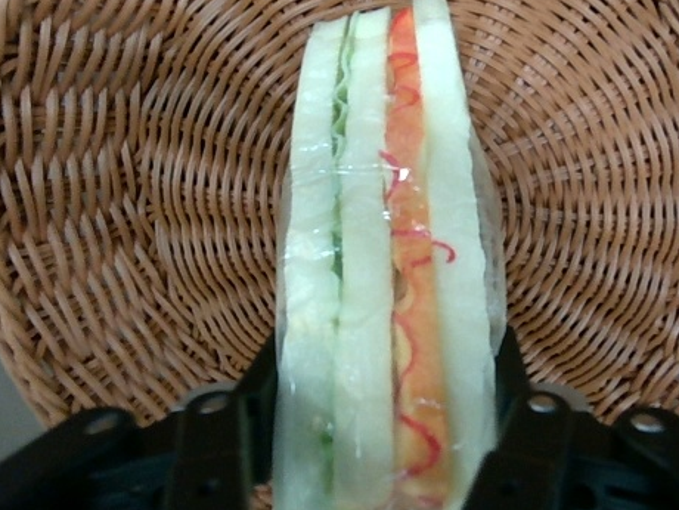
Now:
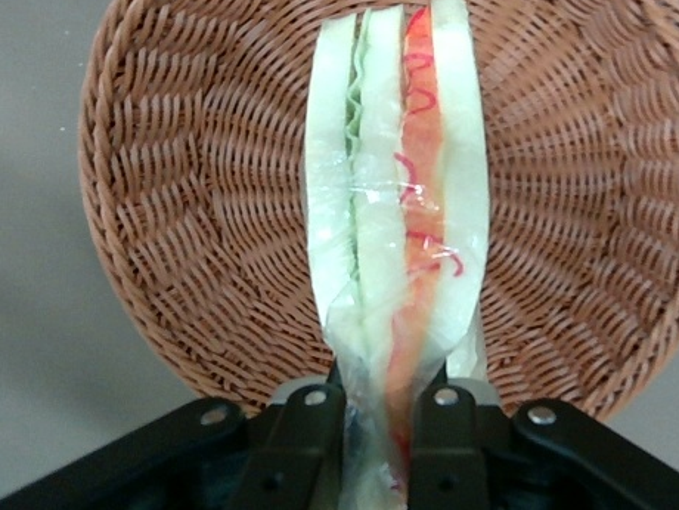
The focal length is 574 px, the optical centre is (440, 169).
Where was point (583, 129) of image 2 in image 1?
[663, 141]
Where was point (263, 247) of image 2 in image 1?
[223, 298]
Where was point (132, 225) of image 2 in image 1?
[32, 272]
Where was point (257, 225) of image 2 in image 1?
[215, 269]
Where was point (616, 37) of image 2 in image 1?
out of view
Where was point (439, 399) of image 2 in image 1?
on the gripper
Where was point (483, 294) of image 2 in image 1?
hidden
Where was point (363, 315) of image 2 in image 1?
moved
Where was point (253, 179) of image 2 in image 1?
[209, 207]
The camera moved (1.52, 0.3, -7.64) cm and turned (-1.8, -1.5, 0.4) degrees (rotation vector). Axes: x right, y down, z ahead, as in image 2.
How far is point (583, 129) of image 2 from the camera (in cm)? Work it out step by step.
Match in image 1: (663, 141)
Lens distortion: small
Corrected for the turn = (663, 141) rotated by (1.8, 1.5, -0.4) degrees = (681, 121)
Disparity in x = 681 - 583 = 98 px
Pixels from centre = 681 - 440 = 241 px
Depth = (focal length × move right - pixels from centre × move ahead) / disparity = (574 × 1.52 - 241 × (-7.64)) / 98 = (872.48 - (-1841.24)) / 98 = 2713.72 / 98 = 27.7 cm
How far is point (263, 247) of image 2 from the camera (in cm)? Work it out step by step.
Match in image 1: (223, 298)
Lens distortion: small
Corrected for the turn = (223, 298) rotated by (1.8, 1.5, -0.4) degrees = (242, 279)
Disparity in y = 279 - 247 = 32 px
Pixels from centre = 279 - 169 = 110 px
Depth = (focal length × move down - pixels from centre × move ahead) / disparity = (574 × 0.3 - 110 × (-7.64)) / 32 = (172.2 - (-840.4)) / 32 = 1012.6 / 32 = 31.6 cm
